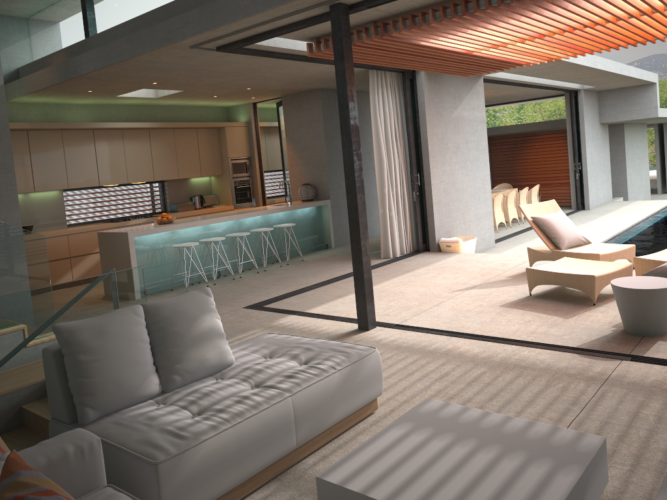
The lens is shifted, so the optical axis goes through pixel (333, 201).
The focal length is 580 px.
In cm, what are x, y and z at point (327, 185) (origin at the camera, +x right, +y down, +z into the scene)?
(-11, -31, 1067)

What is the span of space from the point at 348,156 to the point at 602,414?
9.41ft

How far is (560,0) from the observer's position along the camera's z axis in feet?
16.8

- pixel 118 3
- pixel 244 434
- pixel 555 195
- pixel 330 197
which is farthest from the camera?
pixel 555 195

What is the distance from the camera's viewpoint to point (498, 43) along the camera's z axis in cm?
676

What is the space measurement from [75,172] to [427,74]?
19.4 ft

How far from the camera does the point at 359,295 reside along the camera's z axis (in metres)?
5.27

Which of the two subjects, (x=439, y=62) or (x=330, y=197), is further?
(x=330, y=197)

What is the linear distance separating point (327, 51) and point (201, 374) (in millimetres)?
4056

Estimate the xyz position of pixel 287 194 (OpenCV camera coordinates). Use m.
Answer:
(-0.97, -0.16, 12.12)

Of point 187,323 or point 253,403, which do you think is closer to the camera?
point 253,403

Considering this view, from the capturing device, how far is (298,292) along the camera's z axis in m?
7.12

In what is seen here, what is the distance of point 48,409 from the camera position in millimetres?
3350

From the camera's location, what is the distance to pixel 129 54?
21.4 ft

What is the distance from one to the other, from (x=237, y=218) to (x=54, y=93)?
3.24 metres

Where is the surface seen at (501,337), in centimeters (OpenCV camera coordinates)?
(140, 113, 479)

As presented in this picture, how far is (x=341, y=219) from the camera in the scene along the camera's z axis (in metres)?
10.9

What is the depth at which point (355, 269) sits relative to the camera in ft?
17.3

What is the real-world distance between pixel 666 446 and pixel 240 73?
6832 millimetres

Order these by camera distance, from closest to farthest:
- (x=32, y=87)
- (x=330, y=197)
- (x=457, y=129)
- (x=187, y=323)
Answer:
(x=187, y=323) < (x=32, y=87) < (x=457, y=129) < (x=330, y=197)

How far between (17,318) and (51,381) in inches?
22.1

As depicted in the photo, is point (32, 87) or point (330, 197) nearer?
point (32, 87)

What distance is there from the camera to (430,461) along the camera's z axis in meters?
2.43
